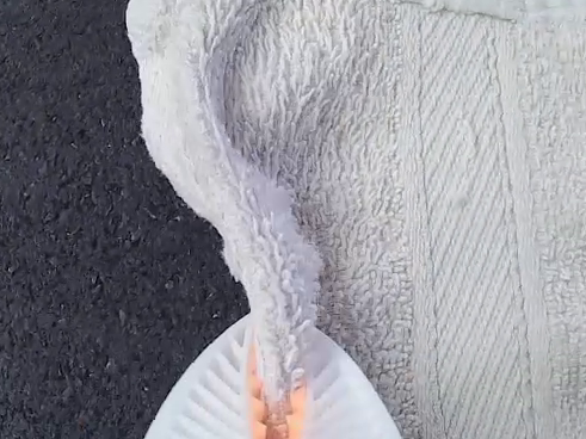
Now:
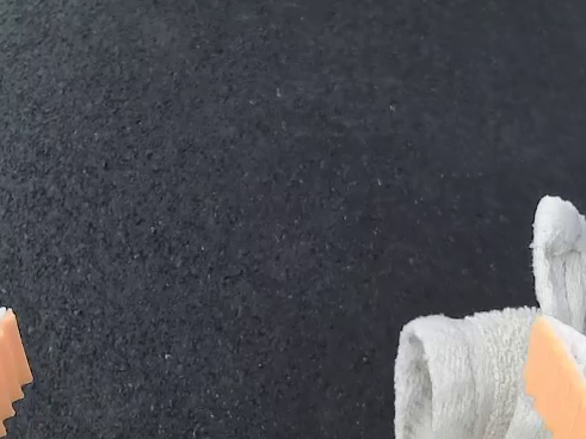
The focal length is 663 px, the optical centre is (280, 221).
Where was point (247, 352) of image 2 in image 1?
out of view
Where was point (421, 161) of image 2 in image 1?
out of view
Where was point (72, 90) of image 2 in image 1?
out of view
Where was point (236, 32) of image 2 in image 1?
out of view
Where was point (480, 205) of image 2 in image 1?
out of view
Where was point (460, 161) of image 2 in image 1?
out of view
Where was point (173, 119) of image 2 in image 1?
out of view
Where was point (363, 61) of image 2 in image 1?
out of view
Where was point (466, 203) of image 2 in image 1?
out of view
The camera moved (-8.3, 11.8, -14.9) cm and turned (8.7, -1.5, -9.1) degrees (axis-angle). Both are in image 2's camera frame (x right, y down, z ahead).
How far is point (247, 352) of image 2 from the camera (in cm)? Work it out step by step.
In image 1: out of view, so can't triangulate
Depth by eye ~ 20.0 cm
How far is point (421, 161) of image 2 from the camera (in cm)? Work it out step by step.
In image 1: out of view, so can't triangulate
Depth by eye ~ 22.6 cm
